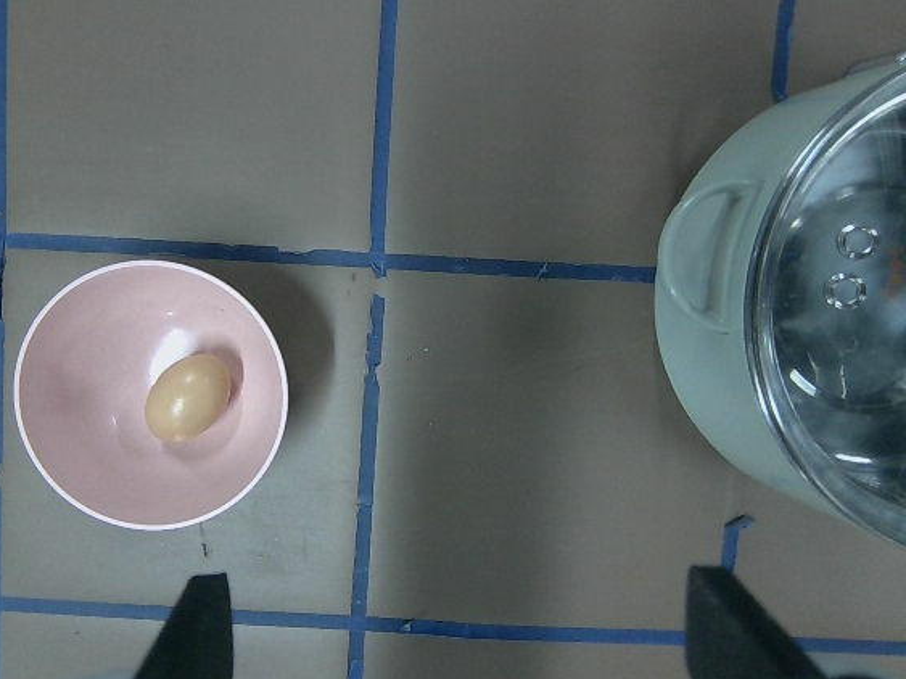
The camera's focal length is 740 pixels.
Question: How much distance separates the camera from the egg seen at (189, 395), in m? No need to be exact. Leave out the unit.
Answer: 0.44

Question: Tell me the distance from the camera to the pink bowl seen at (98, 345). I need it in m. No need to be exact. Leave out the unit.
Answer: 0.45

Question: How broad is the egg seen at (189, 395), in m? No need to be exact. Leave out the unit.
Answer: 0.06

